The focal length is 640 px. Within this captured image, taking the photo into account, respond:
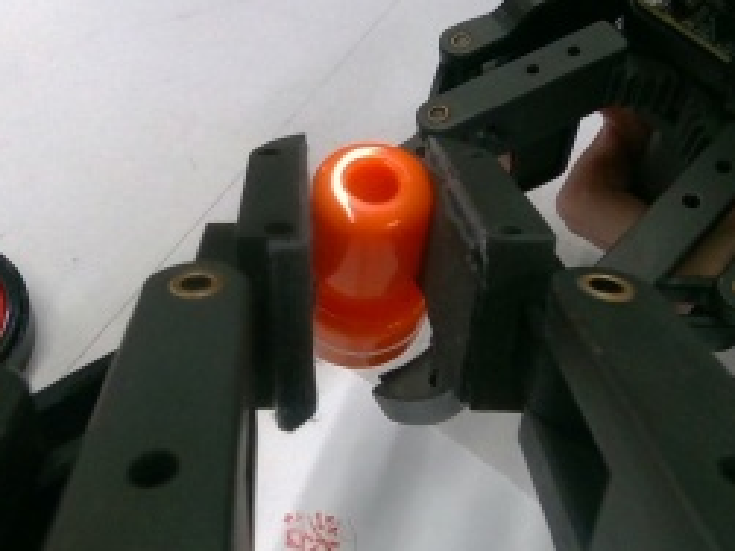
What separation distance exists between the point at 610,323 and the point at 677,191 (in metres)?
0.07

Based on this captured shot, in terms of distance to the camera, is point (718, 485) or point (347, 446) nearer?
point (718, 485)

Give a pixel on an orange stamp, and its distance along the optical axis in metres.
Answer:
(370, 253), 0.098 metres

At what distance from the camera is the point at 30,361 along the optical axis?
0.18m

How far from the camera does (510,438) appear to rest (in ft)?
0.66

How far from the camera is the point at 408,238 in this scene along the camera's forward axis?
9.8 cm

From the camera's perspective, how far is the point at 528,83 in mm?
141

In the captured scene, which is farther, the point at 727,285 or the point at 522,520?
the point at 522,520

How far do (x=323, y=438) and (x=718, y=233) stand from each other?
0.12 metres

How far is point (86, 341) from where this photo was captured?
19.3cm

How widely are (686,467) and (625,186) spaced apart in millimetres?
148

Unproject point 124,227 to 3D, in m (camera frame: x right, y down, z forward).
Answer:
(-0.088, -0.017, 0.224)

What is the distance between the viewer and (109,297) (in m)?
0.20

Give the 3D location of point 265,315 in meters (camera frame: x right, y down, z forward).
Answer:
(-0.013, 0.005, 0.081)

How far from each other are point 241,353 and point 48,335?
15.4 centimetres

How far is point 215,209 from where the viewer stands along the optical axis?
238 millimetres

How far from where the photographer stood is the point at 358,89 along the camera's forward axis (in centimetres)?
30.3

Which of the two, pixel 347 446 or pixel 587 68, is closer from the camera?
pixel 587 68
